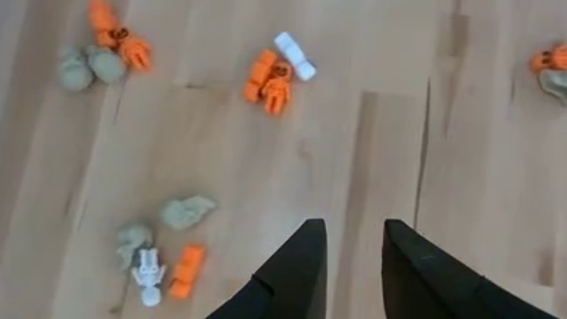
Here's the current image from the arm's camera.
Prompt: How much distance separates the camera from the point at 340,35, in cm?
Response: 31.5cm

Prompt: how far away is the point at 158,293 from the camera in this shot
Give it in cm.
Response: 28.4cm

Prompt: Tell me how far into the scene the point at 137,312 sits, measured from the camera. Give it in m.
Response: 0.291m

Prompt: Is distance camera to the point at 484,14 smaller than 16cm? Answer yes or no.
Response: no

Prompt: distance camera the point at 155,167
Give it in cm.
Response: 31.1cm

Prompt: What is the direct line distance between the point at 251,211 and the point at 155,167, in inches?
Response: 2.8in

